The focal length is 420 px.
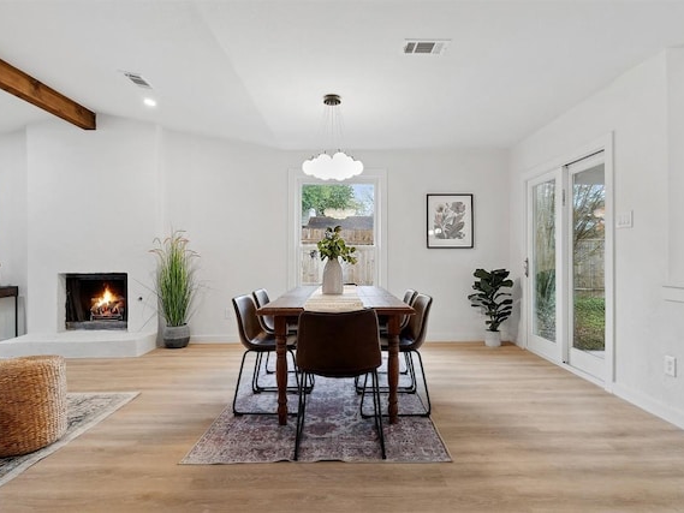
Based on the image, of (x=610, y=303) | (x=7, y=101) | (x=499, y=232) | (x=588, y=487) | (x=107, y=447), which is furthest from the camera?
(x=499, y=232)

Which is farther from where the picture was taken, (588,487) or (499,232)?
(499,232)

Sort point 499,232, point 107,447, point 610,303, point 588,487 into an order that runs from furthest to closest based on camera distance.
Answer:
point 499,232
point 610,303
point 107,447
point 588,487

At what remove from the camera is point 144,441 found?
8.12 feet

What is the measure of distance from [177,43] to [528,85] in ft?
9.13

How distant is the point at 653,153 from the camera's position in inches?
115

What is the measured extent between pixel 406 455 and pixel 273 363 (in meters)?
2.33

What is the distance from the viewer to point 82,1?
268 cm

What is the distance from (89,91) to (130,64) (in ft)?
3.61

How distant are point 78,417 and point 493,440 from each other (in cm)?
272

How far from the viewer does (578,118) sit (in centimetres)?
383

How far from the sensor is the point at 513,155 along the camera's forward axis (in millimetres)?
5352

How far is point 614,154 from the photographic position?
10.9ft

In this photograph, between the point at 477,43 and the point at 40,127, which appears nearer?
the point at 477,43

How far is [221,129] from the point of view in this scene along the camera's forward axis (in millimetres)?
4981

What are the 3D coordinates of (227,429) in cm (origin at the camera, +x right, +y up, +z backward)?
(-72, -109, -263)

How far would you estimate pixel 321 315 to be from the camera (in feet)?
7.56

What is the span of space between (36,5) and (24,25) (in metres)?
0.39

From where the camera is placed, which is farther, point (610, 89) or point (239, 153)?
point (239, 153)

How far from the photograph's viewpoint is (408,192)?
5.51 meters

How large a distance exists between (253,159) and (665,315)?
4.51 meters

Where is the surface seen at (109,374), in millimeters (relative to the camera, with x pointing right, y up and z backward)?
(-2196, -1114, -3930)

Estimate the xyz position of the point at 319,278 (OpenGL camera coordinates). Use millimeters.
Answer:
(-304, -285, -5531)
